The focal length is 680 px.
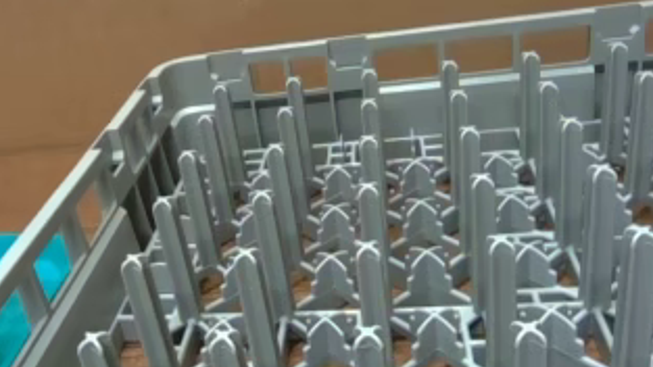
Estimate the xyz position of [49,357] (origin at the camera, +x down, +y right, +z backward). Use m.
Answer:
(0.066, -0.105, -0.246)

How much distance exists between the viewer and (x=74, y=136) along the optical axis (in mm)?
651

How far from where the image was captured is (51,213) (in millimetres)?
244

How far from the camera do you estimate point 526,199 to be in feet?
1.354

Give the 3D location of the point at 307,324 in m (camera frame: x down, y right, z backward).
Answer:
(0.070, -0.010, -0.344)

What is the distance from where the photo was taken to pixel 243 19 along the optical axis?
59.1cm

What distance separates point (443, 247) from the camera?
380mm

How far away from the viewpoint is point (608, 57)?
0.427 m

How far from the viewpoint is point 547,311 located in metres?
0.323

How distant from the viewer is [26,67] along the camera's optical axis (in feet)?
2.035

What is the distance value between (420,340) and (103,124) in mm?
431

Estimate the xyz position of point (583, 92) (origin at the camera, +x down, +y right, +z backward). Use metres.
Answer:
(-0.057, 0.158, -0.444)

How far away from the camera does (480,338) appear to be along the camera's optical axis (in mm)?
347
